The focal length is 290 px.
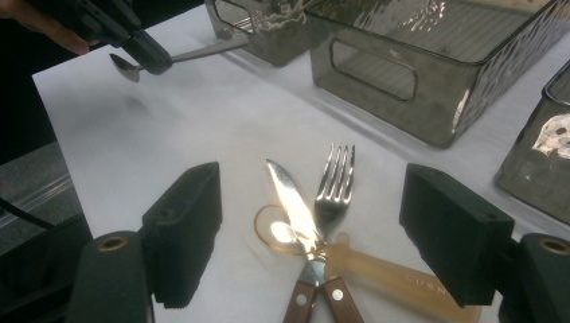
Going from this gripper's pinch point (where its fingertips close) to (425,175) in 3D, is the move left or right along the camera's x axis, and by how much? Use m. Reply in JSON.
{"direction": "right", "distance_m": 0.034}

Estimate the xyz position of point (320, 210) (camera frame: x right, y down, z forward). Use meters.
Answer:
(0.026, 0.035, 0.208)

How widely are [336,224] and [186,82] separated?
0.842 feet

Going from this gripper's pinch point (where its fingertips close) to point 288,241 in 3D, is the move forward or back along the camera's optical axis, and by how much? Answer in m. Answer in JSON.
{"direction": "forward", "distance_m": 0.086}

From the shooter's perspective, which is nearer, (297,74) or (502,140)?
(502,140)

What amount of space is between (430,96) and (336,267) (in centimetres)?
13.4

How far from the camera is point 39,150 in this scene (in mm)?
1375

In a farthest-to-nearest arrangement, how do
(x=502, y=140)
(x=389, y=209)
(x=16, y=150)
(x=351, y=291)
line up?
(x=16, y=150), (x=502, y=140), (x=389, y=209), (x=351, y=291)

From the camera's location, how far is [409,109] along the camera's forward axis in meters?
0.23

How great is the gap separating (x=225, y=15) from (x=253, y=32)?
67 millimetres

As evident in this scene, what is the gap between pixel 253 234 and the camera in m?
0.21

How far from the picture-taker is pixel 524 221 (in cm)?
18.3

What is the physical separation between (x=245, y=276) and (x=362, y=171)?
116mm

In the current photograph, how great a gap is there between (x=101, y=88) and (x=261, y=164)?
0.882 feet

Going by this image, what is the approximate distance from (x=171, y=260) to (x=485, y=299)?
0.253 ft

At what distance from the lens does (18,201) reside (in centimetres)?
118.6

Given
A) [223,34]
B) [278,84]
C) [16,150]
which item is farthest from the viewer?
[16,150]

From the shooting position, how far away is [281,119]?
283 mm

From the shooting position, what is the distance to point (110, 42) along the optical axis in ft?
0.85

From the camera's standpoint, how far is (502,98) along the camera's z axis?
25.6cm

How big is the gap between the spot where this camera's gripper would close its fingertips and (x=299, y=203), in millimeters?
105

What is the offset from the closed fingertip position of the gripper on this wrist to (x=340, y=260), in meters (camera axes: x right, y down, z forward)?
(0.024, 0.051, 0.058)

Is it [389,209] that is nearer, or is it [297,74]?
[389,209]

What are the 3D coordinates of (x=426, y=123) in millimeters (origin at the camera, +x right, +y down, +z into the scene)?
(108, -29, 222)

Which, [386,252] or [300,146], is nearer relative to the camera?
[386,252]

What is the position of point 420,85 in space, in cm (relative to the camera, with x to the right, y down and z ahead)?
(9.6, -5.4, 20.6)

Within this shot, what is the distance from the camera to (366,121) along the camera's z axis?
26.3 cm
